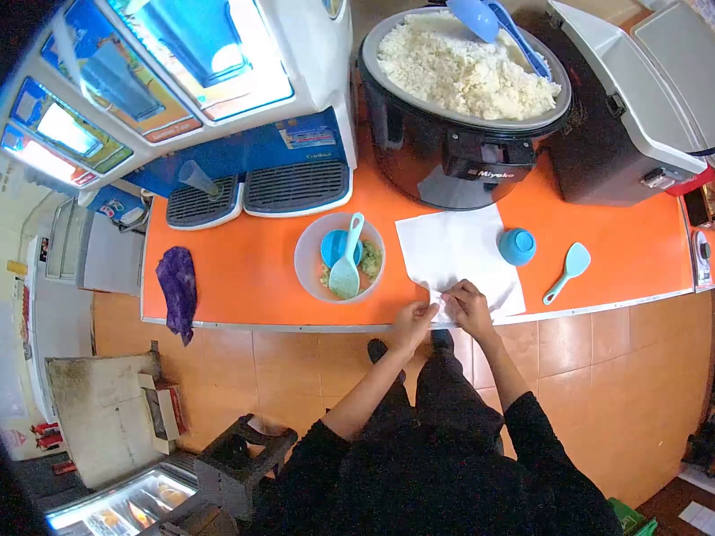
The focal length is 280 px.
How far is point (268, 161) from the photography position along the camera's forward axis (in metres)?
0.580

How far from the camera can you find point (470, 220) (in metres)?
0.585

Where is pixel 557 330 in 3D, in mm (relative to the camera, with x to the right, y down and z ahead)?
(1137, 364, 1240)

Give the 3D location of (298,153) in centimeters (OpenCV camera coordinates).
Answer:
(-13.6, -25.3, 56.5)

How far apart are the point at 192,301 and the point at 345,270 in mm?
465

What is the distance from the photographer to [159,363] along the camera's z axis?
1.638 metres

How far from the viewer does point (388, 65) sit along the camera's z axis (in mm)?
362

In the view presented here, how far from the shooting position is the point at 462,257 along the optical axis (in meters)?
0.577

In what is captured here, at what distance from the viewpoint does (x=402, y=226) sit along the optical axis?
0.615 meters

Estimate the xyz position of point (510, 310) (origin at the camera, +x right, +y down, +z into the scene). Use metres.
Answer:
(0.342, 0.097, 0.546)

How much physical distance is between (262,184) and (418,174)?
354 millimetres

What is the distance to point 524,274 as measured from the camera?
79.2 cm

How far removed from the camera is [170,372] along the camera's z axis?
1.618m

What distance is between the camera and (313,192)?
583 millimetres

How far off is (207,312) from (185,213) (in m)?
0.266
